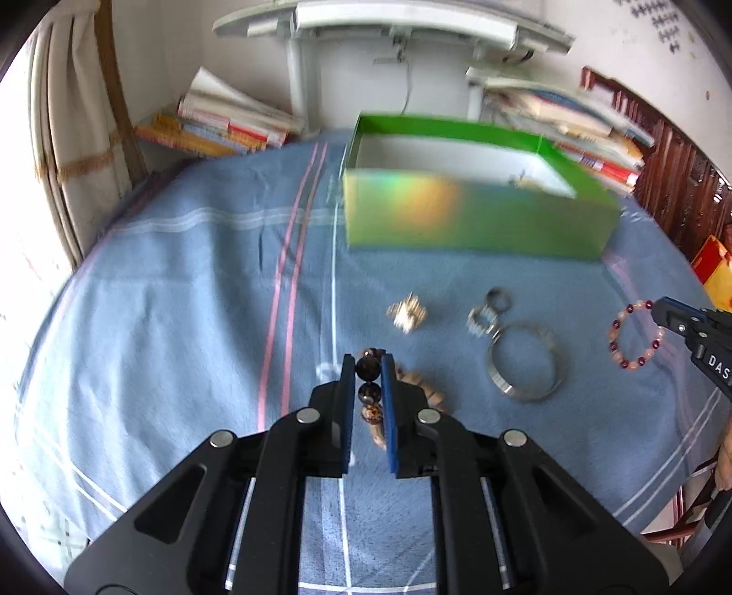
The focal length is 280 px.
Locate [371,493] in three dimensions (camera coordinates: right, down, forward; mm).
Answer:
(3, 108, 122)

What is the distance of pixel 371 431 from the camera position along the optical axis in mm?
144

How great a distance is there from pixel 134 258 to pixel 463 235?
36.7 cm

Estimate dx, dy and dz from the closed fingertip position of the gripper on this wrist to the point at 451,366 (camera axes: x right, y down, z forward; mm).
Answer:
(56, 15, 43)

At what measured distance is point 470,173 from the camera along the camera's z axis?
1.221 feet

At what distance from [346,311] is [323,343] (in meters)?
0.031

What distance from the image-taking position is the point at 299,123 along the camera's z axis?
425mm

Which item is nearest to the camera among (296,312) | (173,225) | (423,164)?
(296,312)

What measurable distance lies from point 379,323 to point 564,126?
0.415 meters

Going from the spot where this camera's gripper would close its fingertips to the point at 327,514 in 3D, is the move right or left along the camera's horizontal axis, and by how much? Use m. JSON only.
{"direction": "left", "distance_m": 0.020}

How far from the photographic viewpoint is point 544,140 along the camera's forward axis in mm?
312

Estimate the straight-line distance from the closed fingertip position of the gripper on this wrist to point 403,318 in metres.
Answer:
0.065

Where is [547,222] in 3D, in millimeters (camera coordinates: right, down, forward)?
(164, -61, 210)

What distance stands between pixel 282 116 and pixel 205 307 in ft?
1.263

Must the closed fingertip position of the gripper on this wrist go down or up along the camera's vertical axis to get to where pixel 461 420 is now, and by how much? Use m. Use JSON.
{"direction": "down", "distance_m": 0.042}

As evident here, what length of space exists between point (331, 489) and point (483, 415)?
99 mm

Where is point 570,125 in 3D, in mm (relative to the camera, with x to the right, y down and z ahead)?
(315, -255, 289)

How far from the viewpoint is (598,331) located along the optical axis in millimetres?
182

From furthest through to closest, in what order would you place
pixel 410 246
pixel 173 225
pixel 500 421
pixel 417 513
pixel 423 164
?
pixel 423 164, pixel 173 225, pixel 410 246, pixel 500 421, pixel 417 513

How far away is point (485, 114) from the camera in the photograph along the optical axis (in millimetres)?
463

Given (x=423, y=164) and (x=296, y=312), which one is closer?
(x=296, y=312)

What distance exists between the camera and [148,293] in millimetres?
219

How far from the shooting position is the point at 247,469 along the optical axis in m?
0.062

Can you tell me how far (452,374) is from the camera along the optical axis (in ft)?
0.557

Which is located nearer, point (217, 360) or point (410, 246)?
point (217, 360)

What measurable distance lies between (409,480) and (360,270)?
0.534ft

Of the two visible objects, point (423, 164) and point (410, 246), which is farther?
point (423, 164)
